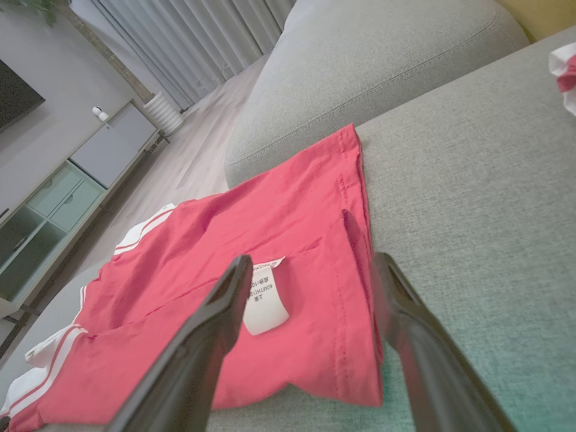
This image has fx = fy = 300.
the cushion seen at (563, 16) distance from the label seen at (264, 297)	48 cm
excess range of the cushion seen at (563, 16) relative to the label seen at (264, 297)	18 cm
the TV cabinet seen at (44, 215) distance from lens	192 cm
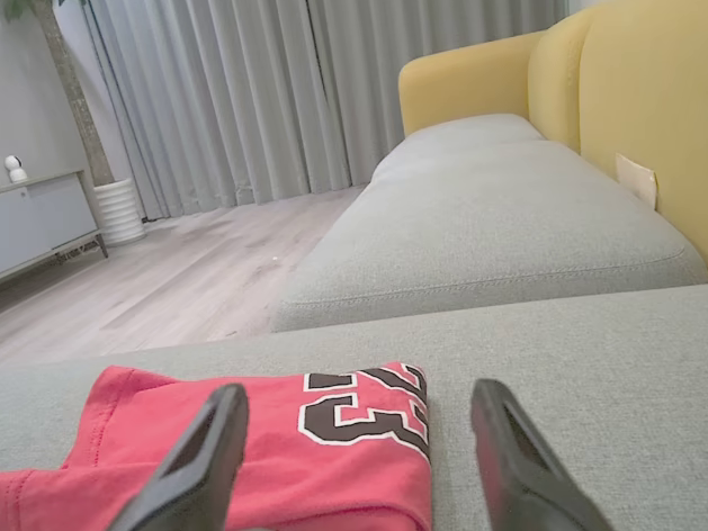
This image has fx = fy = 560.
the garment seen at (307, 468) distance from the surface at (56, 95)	396 cm
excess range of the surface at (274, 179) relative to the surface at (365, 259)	333 cm
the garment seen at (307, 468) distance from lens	23 cm
